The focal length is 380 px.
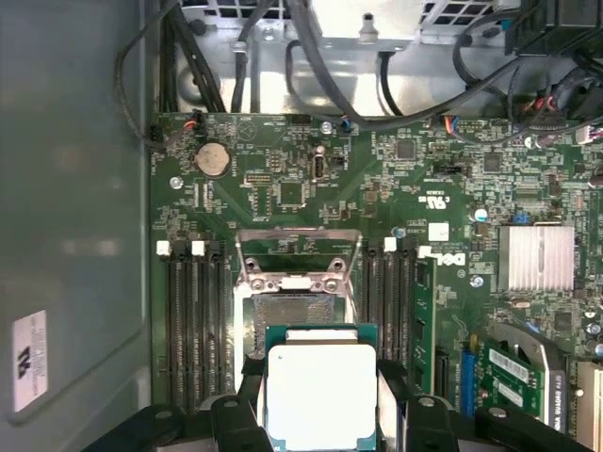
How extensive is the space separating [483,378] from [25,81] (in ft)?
0.878

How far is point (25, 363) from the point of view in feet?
0.407

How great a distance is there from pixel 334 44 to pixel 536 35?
101mm

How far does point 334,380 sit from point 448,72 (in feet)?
0.723

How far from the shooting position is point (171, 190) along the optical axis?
9.29 inches

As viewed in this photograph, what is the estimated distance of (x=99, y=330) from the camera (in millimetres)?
175

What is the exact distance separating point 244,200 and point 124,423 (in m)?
0.156

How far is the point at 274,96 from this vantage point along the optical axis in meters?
0.252

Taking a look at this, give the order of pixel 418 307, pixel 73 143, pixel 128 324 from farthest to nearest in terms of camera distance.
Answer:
pixel 418 307 → pixel 128 324 → pixel 73 143

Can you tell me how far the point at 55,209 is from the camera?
137 millimetres

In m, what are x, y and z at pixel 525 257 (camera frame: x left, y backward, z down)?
(-0.144, -0.237, 0.017)

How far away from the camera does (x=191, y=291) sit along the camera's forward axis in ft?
0.774

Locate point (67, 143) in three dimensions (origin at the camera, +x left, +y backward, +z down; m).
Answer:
(0.092, -0.145, -0.035)

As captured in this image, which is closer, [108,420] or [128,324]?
[108,420]

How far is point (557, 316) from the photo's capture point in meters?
0.251

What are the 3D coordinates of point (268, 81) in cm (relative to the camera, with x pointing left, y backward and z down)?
(2.1, -25.2, -10.2)

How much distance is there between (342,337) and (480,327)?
0.469ft

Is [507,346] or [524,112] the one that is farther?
[524,112]

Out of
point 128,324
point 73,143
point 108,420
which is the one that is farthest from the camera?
point 128,324

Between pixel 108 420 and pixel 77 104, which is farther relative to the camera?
pixel 108 420

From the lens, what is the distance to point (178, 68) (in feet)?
0.815

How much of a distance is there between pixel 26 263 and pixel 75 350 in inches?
1.98

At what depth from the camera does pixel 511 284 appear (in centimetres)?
23.6
